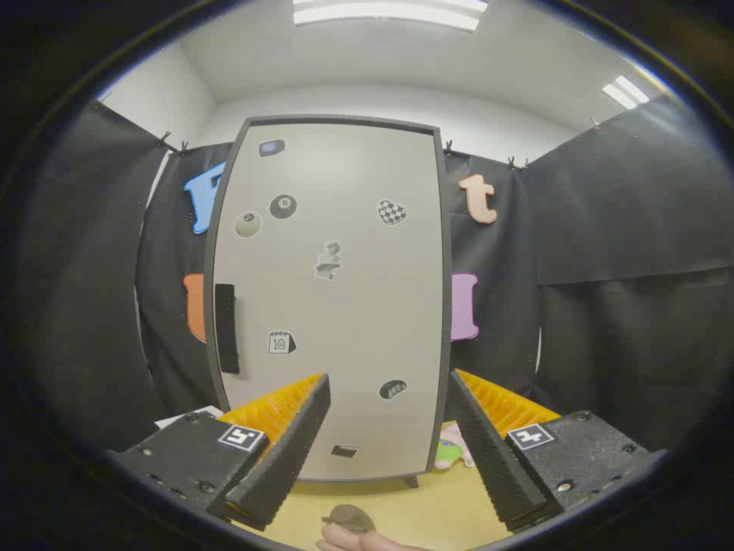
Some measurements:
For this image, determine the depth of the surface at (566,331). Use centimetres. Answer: 76.1 centimetres
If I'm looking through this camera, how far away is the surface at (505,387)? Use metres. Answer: 0.901 metres
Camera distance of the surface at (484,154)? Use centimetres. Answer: 103.2 centimetres
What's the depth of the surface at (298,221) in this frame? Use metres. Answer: 0.364 metres
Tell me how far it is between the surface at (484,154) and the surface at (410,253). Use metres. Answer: 1.091 metres
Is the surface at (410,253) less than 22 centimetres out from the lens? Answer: no
